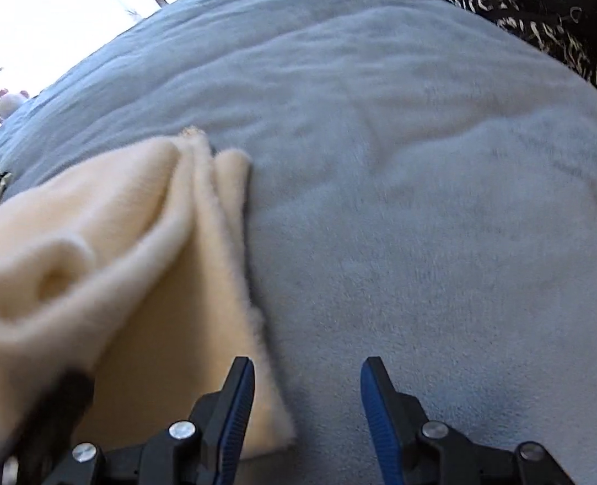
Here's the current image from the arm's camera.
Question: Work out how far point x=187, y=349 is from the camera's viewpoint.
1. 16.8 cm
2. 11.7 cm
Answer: 1. 16.8 cm

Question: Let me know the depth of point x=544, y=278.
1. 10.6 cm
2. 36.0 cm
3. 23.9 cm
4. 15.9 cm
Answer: 4. 15.9 cm

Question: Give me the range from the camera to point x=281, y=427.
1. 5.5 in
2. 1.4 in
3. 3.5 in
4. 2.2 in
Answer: 1. 5.5 in

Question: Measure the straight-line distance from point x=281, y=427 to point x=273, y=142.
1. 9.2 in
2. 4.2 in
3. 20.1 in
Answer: 1. 9.2 in

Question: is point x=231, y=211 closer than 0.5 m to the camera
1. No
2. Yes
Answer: 2. Yes

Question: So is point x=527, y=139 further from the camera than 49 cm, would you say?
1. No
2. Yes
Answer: 1. No

